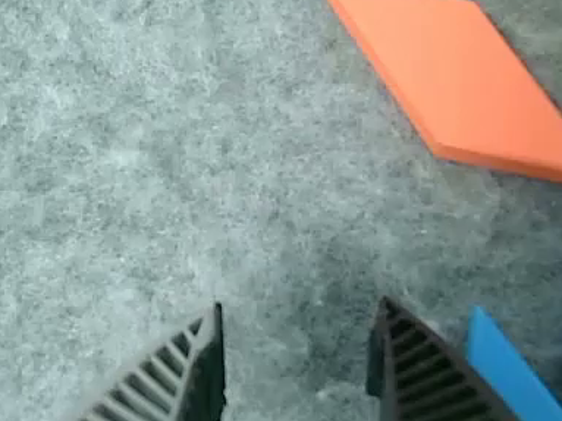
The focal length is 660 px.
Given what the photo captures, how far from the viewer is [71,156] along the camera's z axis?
6.74 inches

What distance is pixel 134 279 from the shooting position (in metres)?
0.16

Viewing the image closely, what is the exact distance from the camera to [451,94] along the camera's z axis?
5.70 inches

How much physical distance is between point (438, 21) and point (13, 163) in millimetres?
111

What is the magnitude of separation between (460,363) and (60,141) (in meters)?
0.12

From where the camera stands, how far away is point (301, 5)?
0.17 m

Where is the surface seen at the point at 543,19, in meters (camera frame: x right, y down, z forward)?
(0.060, -0.043, 0.154)

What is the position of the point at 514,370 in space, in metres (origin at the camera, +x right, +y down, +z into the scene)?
(0.047, 0.032, 0.131)

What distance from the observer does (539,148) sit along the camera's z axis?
13.9cm

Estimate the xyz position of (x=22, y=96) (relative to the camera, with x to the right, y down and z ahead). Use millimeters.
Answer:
(-67, -30, 177)

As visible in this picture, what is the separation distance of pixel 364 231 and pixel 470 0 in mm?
60

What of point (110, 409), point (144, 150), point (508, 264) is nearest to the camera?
point (110, 409)

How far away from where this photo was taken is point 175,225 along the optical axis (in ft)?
0.53

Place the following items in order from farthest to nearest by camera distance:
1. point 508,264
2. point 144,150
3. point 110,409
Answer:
point 144,150, point 508,264, point 110,409

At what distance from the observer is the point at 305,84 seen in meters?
0.16

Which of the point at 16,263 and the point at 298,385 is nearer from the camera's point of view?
the point at 298,385

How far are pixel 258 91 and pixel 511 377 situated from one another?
0.09 metres

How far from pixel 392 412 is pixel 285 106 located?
87mm

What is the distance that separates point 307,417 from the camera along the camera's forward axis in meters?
0.14

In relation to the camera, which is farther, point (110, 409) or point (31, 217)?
point (31, 217)

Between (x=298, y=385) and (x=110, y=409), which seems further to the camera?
(x=298, y=385)

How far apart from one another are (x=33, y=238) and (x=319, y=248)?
0.07m

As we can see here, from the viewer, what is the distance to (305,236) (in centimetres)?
15.4
